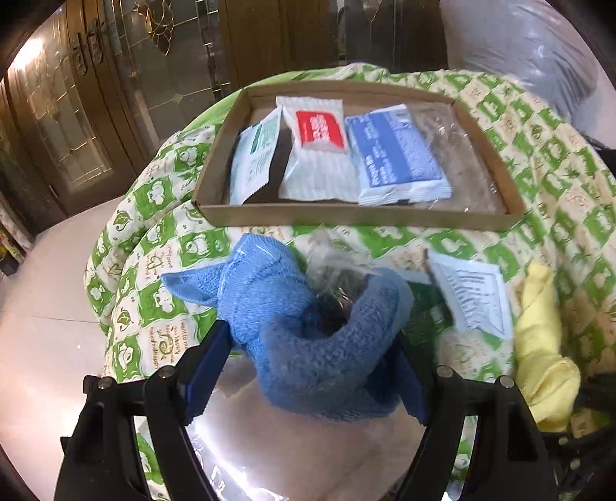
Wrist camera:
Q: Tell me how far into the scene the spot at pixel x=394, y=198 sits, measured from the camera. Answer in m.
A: That's 0.181 meters.
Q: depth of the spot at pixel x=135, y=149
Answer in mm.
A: Its depth is about 877 millimeters.
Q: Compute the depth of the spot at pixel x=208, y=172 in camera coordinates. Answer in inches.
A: About 7.1 inches from the camera.
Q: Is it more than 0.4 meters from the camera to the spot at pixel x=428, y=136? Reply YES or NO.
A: NO.
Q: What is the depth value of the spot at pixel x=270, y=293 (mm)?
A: Estimated at 104 millimeters.
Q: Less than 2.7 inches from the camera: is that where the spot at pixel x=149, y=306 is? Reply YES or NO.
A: NO.
